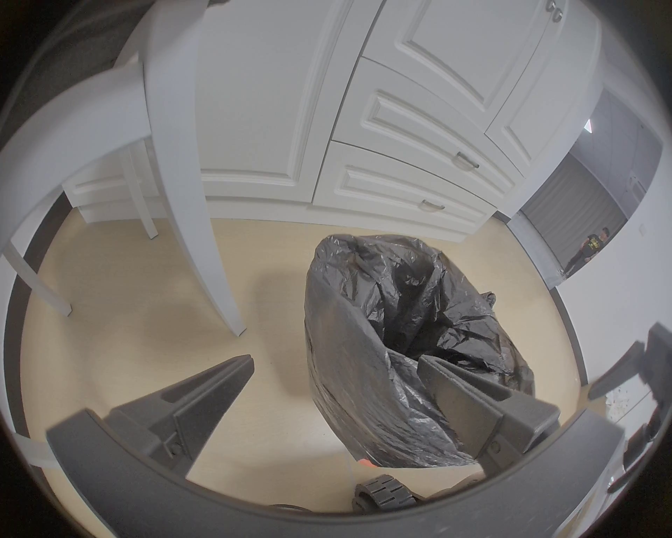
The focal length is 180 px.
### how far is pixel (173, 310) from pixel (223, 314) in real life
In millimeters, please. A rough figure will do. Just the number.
200

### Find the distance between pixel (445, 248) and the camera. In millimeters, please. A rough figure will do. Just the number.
746

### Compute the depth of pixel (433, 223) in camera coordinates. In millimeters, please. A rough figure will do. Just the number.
643

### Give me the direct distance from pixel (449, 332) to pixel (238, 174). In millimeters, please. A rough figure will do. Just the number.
506

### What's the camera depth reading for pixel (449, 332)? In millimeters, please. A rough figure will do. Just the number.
204

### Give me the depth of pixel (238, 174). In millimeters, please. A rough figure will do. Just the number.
362

